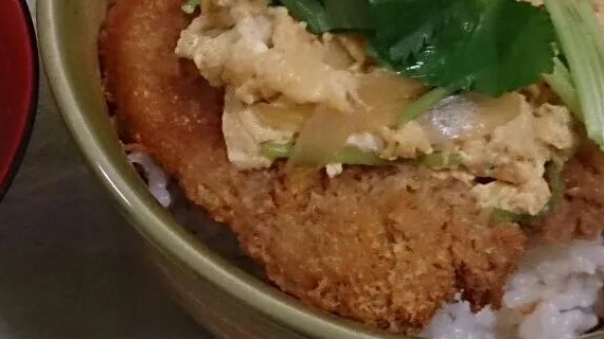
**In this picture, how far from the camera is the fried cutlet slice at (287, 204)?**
36.6 cm

